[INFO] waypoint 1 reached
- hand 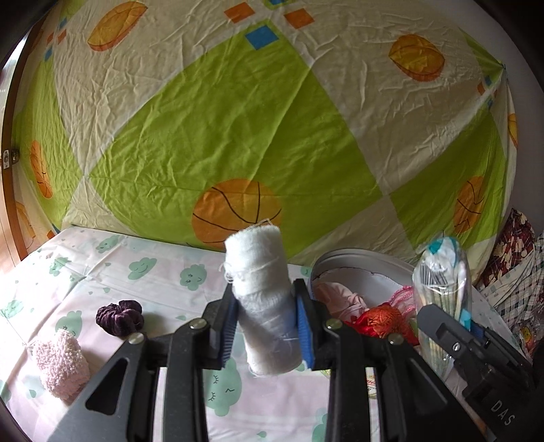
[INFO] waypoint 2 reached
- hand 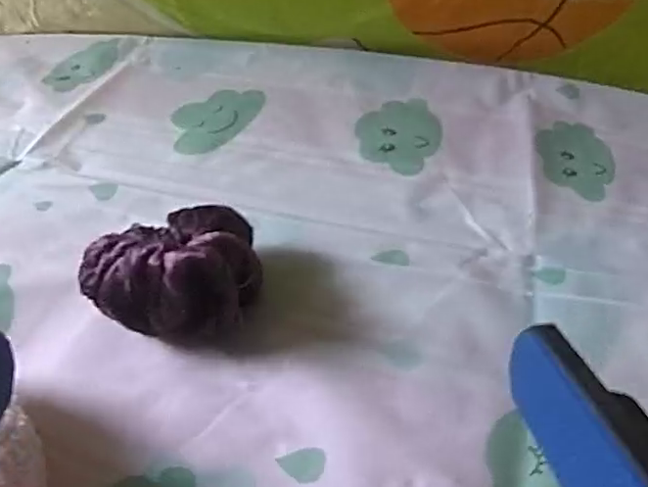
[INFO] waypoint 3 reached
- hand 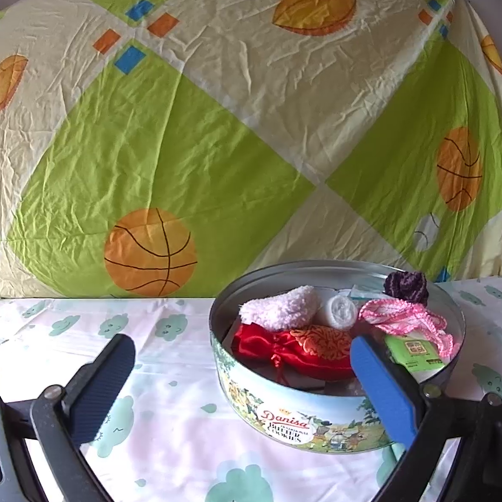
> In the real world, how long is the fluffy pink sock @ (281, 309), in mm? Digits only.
73
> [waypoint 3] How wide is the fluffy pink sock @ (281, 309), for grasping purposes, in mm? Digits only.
32
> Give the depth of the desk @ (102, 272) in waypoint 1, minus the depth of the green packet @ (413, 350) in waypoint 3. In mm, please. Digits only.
69
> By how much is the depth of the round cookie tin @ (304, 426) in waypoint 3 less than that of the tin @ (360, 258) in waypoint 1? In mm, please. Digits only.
225
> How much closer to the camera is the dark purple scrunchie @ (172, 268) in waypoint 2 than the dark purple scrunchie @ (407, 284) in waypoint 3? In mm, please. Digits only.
45
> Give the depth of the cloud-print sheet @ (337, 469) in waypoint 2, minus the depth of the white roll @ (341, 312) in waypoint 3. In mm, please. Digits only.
-63
